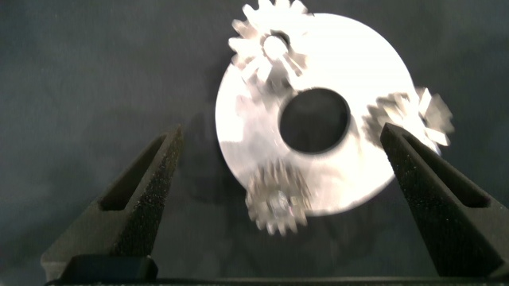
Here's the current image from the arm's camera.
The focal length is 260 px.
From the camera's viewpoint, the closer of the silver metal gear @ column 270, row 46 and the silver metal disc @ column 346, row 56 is the silver metal gear.
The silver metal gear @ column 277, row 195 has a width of 4 centimetres.
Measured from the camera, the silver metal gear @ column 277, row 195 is 17 centimetres away.
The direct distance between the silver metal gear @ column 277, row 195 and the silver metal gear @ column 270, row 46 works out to 9 centimetres.
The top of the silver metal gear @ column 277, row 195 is 3 centimetres above the tabletop.
